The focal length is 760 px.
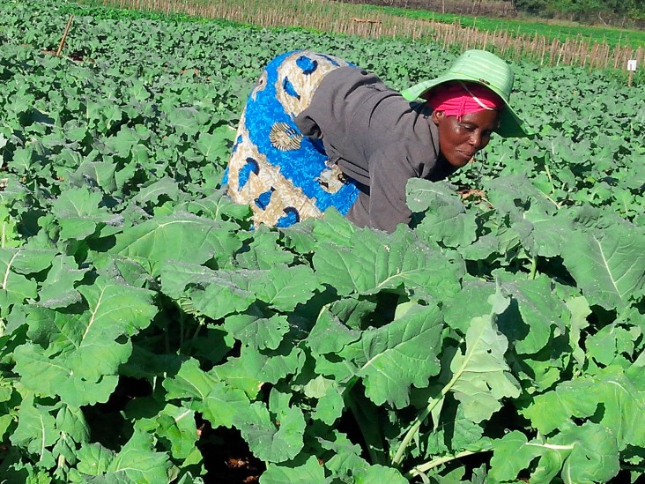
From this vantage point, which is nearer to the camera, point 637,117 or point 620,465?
point 620,465

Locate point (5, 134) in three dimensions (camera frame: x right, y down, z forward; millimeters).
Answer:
(-2079, -705, 4977)

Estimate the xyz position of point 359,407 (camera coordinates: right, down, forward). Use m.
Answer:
(0.11, 0.48, 2.18)

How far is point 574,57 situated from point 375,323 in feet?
82.2

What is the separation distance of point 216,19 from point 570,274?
31.6m

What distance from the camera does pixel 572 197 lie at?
5.67m

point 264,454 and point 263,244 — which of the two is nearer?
point 264,454

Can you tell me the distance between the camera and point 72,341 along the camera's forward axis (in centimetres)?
191

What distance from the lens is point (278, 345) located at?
1861 mm

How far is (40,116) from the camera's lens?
6230 mm

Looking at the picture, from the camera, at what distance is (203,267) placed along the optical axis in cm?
206

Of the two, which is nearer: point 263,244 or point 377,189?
point 263,244

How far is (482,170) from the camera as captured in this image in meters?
7.83

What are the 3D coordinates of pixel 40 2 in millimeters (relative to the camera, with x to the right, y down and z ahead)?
(-9897, -8399, 26578)

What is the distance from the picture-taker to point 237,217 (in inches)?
107

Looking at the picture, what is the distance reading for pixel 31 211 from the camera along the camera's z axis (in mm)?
2793

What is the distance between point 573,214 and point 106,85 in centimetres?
669

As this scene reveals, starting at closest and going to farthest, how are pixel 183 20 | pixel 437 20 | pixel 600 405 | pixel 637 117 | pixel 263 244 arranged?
pixel 600 405
pixel 263 244
pixel 637 117
pixel 183 20
pixel 437 20

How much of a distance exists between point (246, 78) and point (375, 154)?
8997 mm

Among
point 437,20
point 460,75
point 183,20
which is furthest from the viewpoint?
point 437,20

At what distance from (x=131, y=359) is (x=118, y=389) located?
1.27 feet

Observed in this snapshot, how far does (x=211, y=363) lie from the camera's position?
238 centimetres

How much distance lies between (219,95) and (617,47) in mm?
19974
